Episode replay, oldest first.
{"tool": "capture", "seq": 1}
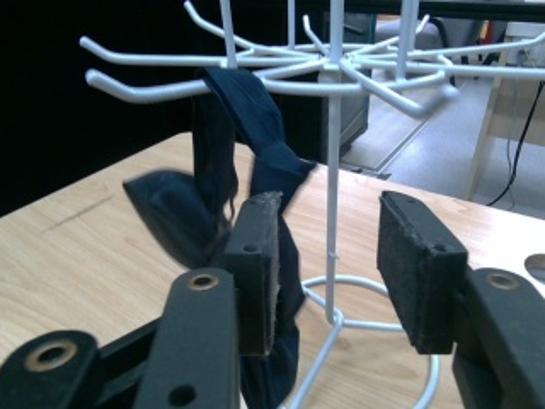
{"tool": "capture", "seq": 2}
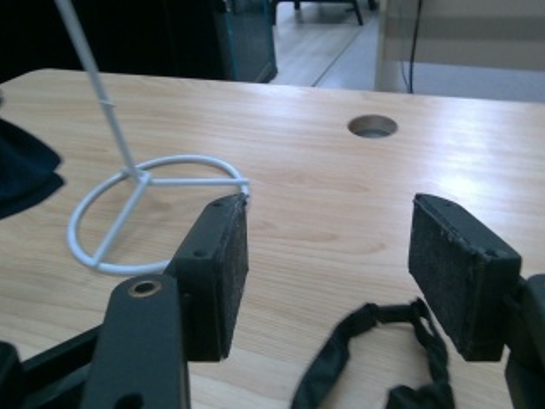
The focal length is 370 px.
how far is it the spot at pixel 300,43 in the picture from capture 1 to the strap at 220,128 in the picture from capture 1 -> 1.325 m
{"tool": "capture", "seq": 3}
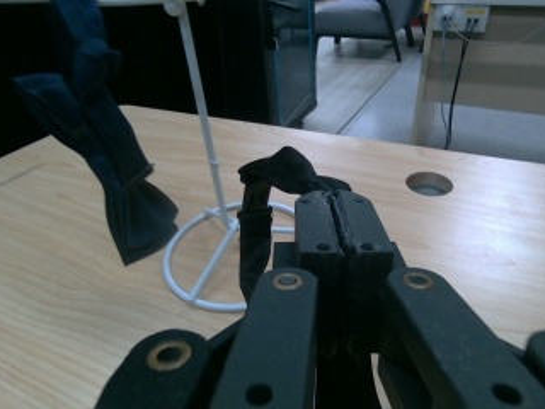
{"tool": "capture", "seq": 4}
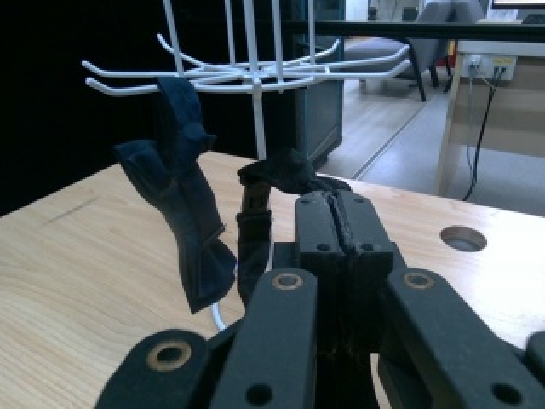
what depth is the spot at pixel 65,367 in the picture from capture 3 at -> 0.256 m
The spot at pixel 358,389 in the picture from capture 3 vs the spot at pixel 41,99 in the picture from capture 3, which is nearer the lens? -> the spot at pixel 358,389 in the picture from capture 3
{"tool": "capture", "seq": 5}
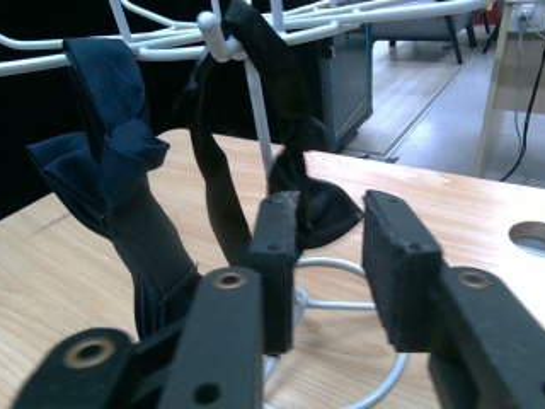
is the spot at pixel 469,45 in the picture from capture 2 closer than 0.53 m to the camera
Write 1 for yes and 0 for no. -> 0
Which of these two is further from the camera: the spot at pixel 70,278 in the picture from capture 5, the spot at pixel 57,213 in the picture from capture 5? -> the spot at pixel 57,213 in the picture from capture 5
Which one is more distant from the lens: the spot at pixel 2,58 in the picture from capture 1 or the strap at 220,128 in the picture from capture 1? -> the spot at pixel 2,58 in the picture from capture 1
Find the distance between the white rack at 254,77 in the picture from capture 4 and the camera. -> 0.235 m
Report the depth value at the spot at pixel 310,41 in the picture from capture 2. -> 2.722 m
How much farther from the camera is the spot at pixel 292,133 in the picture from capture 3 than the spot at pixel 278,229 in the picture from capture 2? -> 0.257 m
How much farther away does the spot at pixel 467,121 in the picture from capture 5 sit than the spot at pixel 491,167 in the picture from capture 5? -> 0.398 m
